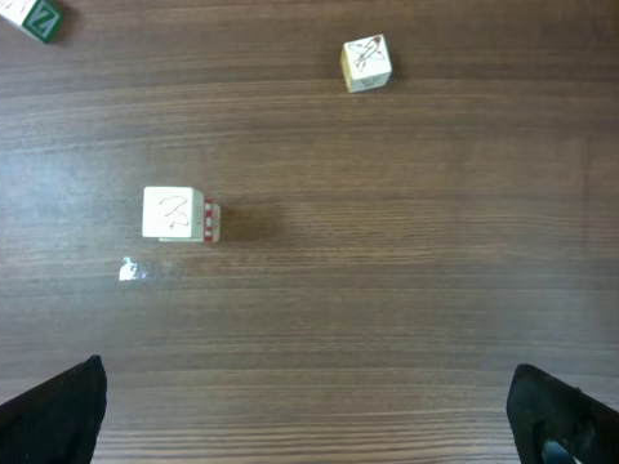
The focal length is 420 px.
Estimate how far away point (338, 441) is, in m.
0.335
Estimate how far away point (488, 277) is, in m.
0.342
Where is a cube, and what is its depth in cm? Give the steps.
Position in the image: (366, 59)
Edges: (360, 40), (372, 88)
Size in pixels = sqrt((372 - 360)^2 + (88 - 40)^2) = 49 px
Real size ≈ 3.7 cm
Depth = focal length * real size / size in pixels = 420 * 3.7 / 49 = 31.7 cm
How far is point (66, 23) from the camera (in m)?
0.352
